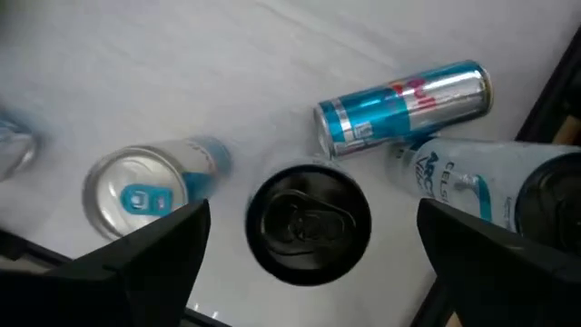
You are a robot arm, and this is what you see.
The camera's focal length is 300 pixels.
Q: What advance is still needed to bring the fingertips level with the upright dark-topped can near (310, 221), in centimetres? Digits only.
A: 1.6
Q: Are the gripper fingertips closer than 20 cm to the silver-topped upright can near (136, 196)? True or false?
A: true
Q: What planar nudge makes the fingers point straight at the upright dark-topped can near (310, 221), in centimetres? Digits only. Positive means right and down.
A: [-0.1, 1.3]
